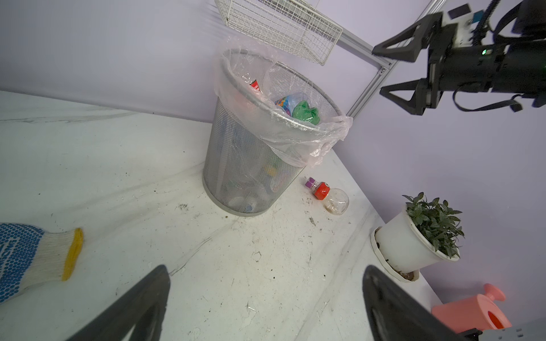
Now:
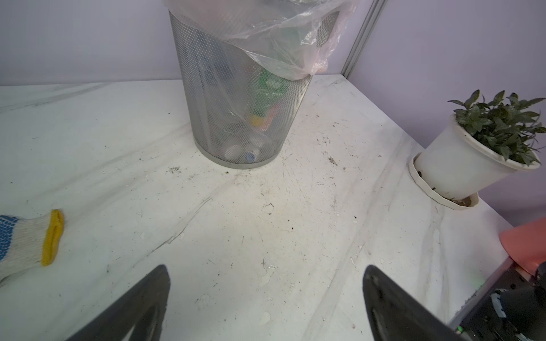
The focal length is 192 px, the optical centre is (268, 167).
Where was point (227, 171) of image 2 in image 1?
[226, 216]
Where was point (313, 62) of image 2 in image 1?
[314, 161]
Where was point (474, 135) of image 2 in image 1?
[417, 226]
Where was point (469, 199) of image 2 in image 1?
[413, 273]
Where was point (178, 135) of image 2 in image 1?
[189, 174]
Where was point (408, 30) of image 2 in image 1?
[381, 127]
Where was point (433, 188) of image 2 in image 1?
[386, 260]
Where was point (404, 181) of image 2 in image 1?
[365, 249]
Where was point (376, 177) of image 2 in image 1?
[344, 241]
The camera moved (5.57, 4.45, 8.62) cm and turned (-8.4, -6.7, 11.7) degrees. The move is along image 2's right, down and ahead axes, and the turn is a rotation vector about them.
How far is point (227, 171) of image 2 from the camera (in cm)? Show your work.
Same point in image 1: (226, 216)
Lens distortion: small
Without the rotation = (226, 216) rotated by (8.4, 6.7, -11.7) degrees = (257, 191)
Disparity in x = 257 − 227 = 30 px
Pixels from centre = 257 − 268 = -11 px
Depth = (focal length × move right − pixels from centre × move ahead) ÷ disparity = (192 × 5.57 − (-11) × 8.62) ÷ 30 = (1069.44 − (-94.82)) ÷ 30 = 1164.26 ÷ 30 = 38.8 cm
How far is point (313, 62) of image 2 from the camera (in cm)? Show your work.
Same point in image 1: (314, 161)
Lens distortion: small, but non-square pixels can throw off triangulation
Estimated depth ≈ 23.6 cm
